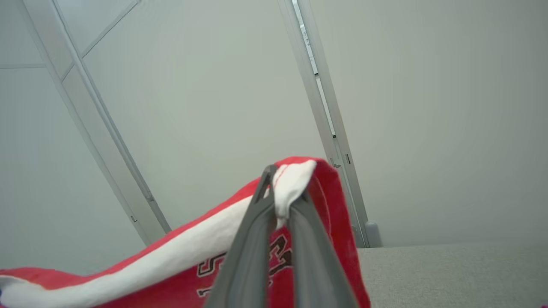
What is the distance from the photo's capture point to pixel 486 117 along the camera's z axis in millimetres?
503

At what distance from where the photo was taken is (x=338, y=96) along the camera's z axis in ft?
2.056

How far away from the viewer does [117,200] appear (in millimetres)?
1023

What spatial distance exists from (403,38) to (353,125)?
0.253m

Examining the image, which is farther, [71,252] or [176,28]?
[71,252]

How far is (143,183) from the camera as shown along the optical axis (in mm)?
1068

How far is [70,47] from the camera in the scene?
863mm

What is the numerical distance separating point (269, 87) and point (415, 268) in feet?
1.903

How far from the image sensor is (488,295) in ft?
0.949

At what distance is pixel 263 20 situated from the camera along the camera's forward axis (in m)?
0.599

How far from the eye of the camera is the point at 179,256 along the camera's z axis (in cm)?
11.6

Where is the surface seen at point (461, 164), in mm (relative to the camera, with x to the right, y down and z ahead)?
(513, 31, 558)

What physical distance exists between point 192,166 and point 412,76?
0.848 metres

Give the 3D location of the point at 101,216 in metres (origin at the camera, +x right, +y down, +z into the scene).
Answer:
(-0.785, 0.287, 0.942)

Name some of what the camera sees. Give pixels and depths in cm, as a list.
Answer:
- garment (180,260): 11.6 cm

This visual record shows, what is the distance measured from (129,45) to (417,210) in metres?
1.160

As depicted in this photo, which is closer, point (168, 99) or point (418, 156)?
point (418, 156)

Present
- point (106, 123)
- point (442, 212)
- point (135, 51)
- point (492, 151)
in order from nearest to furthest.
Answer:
point (492, 151)
point (442, 212)
point (135, 51)
point (106, 123)
